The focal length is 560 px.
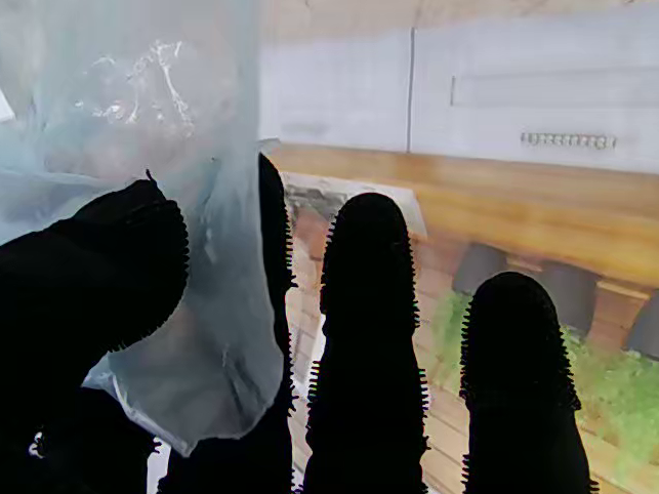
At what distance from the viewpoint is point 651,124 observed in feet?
1.51

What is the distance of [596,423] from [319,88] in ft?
1.57

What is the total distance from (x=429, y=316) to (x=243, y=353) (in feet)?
1.66

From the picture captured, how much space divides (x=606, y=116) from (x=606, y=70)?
3.5cm

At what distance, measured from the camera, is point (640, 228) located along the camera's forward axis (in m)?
0.47

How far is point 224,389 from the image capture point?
117mm

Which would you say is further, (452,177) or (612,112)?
(452,177)

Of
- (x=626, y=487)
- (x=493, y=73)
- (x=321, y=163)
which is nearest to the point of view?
(x=626, y=487)

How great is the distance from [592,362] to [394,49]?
0.37 m

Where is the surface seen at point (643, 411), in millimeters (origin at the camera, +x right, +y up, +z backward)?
(222, -119, -447)

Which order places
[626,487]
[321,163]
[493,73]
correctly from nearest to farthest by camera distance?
[626,487] → [493,73] → [321,163]

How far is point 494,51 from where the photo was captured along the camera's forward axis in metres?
0.55

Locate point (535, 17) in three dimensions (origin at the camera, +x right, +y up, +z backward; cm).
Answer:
(16.8, 19.2, -50.5)

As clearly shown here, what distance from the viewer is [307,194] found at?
2.503 feet

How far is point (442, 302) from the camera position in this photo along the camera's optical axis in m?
0.60

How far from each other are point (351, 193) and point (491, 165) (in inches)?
7.37

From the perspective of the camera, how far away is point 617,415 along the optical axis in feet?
1.51

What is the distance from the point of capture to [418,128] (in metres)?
0.62

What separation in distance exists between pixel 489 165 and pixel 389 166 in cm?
12.4

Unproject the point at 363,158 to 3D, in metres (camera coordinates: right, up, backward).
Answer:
(0.036, 0.106, -0.688)

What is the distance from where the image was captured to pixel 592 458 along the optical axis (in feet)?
1.53

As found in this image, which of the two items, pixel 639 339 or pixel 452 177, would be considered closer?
pixel 639 339
